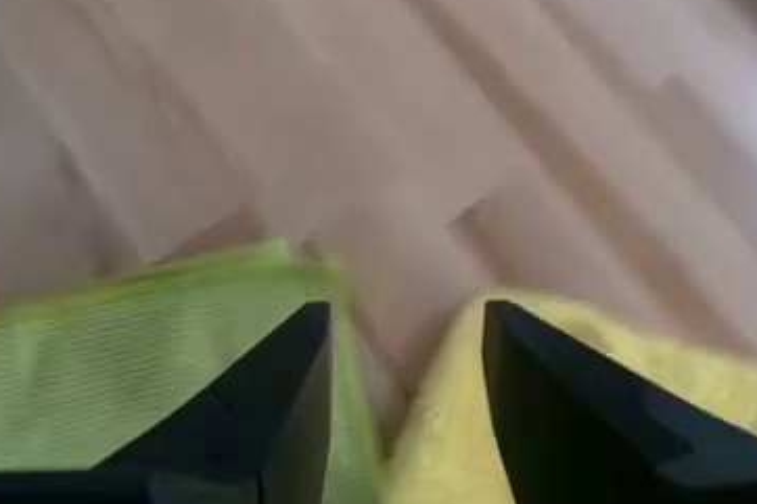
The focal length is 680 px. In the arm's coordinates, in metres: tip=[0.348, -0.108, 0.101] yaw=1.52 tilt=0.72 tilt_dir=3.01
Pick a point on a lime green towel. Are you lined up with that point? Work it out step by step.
Lime green towel: at (19, 387)
Spot straight below the gripper: (353, 395)
Offset right in the image ~ -0.099 m
Offset up in the image ~ 0.000 m
Image right, in the arm's axes = (cos(yaw), sin(yaw)) = (cos(1.52), sin(1.52)) = (0.051, 0.999)
Image up, in the arm's axes = (-sin(yaw), cos(yaw)) = (-0.999, 0.051)
Move = offset right * image right + offset up * image up = -0.099 * (0.051, 0.999) + 0.000 * (-0.999, 0.051) = (-0.005, -0.099) m
New position = tip + move = (0.348, -0.108) + (-0.005, -0.099) = (0.343, -0.207) m
Length of the move = sqrt((-0.005)**2 + (-0.099)**2) = 0.099 m
Lined up (within 0.02 m)? 0.099 >= 0.02, so no
